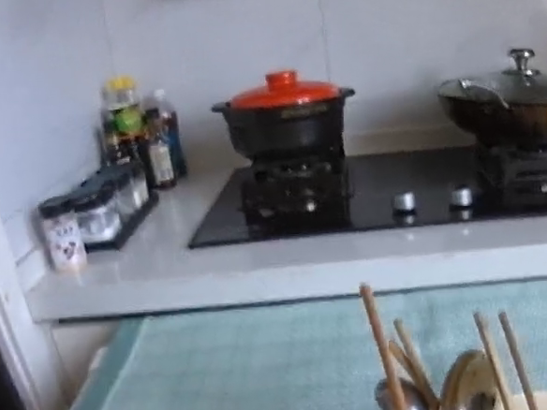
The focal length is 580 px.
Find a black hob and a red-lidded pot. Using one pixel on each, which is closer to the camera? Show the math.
Black hob: at (373, 175), depth ≈ 109.1 cm
Red-lidded pot: at (290, 116), depth ≈ 91.5 cm
Depths: 91.5 < 109.1
Answer: red-lidded pot
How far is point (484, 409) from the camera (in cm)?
36.1
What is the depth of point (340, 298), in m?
0.786
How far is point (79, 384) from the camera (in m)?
0.904
